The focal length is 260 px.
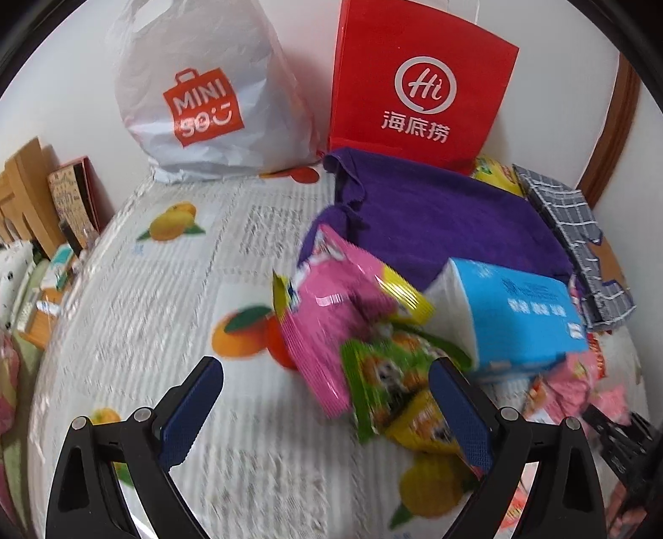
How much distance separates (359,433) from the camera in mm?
137

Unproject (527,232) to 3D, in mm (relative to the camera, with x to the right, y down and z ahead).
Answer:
(307, -64, 321)

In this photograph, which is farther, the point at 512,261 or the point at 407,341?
the point at 512,261

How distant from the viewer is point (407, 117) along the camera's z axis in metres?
0.298

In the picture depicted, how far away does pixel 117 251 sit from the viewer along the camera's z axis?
0.714ft

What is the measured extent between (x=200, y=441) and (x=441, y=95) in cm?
43.6

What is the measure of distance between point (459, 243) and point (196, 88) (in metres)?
0.357

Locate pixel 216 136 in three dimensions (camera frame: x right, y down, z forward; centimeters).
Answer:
(-13.7, -16.4, 26.3)

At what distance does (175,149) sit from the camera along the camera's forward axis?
266 millimetres

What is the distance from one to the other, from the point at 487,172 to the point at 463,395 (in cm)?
41.9

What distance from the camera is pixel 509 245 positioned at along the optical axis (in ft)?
0.983

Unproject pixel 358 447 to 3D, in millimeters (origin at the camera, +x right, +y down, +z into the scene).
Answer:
(18, 114, 138)

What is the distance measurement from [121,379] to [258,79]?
12.31 inches

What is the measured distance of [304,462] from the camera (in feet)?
0.421

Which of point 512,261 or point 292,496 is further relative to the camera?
point 512,261

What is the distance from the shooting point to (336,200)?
251mm

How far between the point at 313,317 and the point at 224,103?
0.862 ft

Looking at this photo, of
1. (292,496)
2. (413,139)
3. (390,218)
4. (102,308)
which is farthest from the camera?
(413,139)

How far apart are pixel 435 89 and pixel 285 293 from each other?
1.033 ft

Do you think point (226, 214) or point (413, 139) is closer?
point (226, 214)

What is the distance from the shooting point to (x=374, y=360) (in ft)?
0.437

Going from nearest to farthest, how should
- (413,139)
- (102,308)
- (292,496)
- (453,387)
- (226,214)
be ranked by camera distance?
(453,387) → (292,496) → (102,308) → (226,214) → (413,139)

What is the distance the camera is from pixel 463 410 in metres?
0.073
